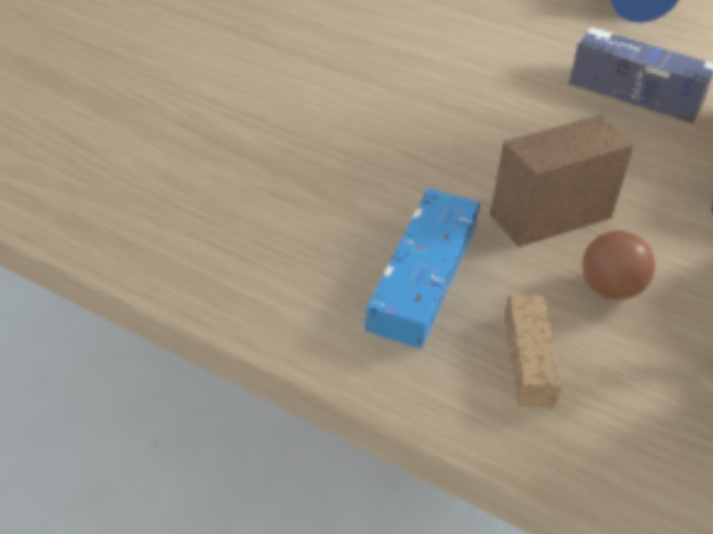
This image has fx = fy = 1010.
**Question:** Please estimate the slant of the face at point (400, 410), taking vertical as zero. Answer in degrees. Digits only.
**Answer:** 90

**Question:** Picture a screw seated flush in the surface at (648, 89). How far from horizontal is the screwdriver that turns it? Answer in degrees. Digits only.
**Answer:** 0

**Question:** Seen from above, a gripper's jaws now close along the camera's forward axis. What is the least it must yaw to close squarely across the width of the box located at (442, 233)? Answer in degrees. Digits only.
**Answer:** 70

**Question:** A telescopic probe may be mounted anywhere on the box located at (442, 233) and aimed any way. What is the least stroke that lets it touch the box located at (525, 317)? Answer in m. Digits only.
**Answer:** 0.04

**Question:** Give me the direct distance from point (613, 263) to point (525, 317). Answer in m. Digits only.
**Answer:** 0.07

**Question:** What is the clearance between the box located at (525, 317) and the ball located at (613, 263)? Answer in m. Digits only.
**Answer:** 0.04

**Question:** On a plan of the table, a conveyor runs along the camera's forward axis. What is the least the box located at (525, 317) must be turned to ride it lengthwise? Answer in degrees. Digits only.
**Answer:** 4

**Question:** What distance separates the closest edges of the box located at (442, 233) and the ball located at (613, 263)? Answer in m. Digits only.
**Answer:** 0.08

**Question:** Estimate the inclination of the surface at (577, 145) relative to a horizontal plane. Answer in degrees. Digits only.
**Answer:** 1

